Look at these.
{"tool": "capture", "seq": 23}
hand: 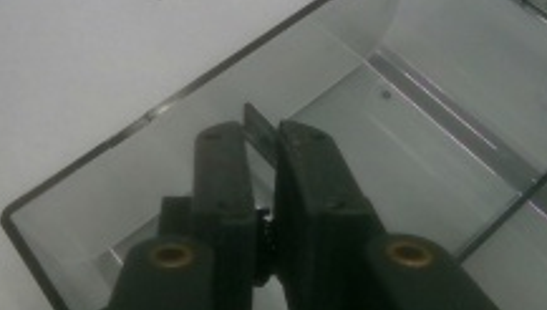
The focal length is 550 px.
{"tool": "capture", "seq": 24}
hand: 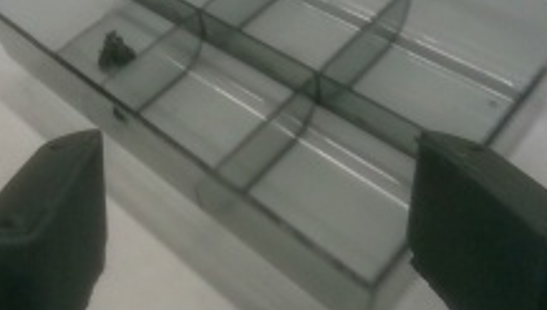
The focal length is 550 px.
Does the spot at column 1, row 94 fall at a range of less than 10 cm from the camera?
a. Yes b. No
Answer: b
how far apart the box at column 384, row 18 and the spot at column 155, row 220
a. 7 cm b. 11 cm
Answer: b
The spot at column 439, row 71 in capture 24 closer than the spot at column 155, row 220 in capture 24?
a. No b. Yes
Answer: a
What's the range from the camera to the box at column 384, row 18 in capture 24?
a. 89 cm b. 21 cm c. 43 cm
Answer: b
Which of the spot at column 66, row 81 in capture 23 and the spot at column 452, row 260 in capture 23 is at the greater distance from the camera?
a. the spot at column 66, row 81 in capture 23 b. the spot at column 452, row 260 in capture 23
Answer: a
